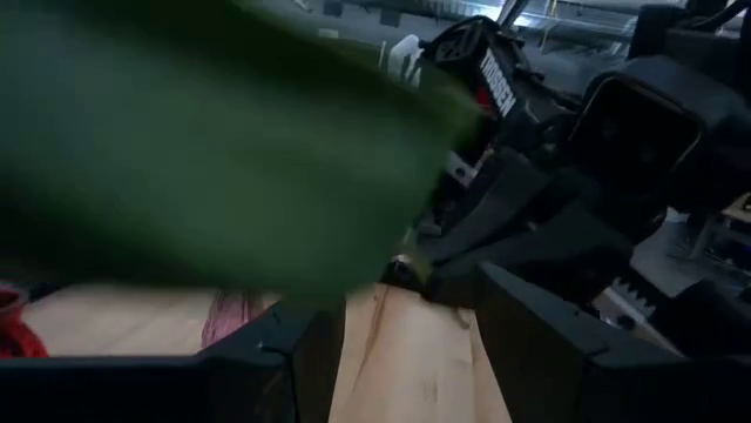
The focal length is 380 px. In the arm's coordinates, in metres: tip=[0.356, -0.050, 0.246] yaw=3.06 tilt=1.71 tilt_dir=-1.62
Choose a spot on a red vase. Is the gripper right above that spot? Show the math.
Red vase: pixel (21, 344)
Spot straight below the gripper: below the picture
Gap right in the picture: about -0.243 m
Gap up in the picture: about 0.152 m
Picture right, in the arm's axes = (cos(yaw), sin(yaw)) = (cos(3.06), sin(3.06)) = (-0.997, 0.082)
Picture up, in the arm's axes = (-sin(yaw), cos(yaw)) = (-0.082, -0.997)
Move = gap right * picture right + gap up * picture up = -0.243 * (-0.997, 0.082) + 0.152 * (-0.082, -0.997) = (0.230, -0.171) m
New position = tip + move = (0.356, -0.050) + (0.230, -0.171) = (0.586, -0.221) m
Length of the move = sqrt(0.230^2 + (-0.171)^2) = 0.287 m
Lined up (within 0.02 m)? 0.287 >= 0.02, so no
